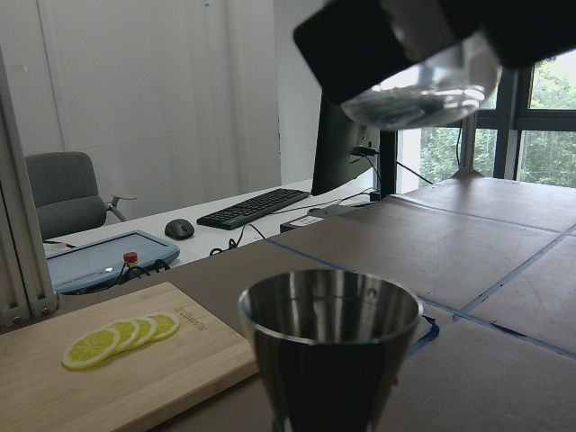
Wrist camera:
Camera-wise, point (537, 326) or point (118, 85), which is closer?
point (537, 326)
Distance between point (537, 326) and point (118, 85) please
[cm] Digits only.
248.1
Is point (446, 383) nearer than 20 centimeters to the camera or not? Reply YES or NO.
NO
Need depth of point (129, 233) from the camera. [cm] Digits only.
110.5
Which is closer to where the photo was taken from, point (482, 205) or point (193, 114)?
point (482, 205)
